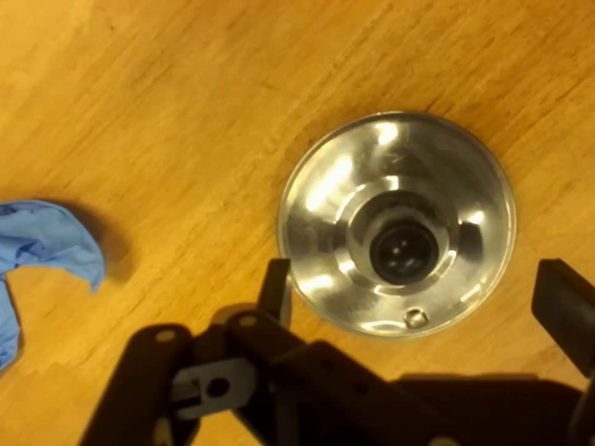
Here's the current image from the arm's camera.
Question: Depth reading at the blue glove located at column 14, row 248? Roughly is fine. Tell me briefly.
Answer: About 191mm from the camera.

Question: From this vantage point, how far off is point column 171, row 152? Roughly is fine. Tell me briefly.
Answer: Around 189mm.

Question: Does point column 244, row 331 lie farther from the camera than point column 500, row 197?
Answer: No.

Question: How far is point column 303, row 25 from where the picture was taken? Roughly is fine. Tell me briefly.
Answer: Its depth is about 170mm.

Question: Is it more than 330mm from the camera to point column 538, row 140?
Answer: No.

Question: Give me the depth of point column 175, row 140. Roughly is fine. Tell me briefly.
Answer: Roughly 188mm from the viewpoint.

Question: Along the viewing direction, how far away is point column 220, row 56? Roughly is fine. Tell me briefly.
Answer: About 177mm.

